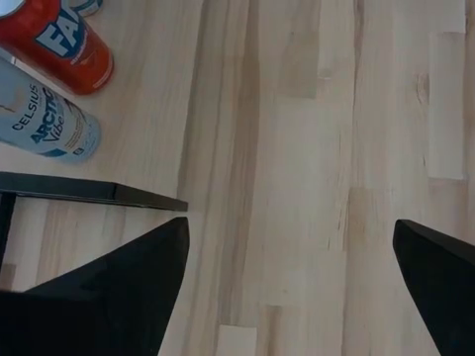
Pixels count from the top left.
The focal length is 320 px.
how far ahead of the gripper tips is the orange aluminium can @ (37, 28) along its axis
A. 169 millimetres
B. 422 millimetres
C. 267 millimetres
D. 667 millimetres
A
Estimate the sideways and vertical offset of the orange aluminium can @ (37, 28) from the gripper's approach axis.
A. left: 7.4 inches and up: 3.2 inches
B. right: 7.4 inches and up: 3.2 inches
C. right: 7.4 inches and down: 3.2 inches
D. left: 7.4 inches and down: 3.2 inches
A
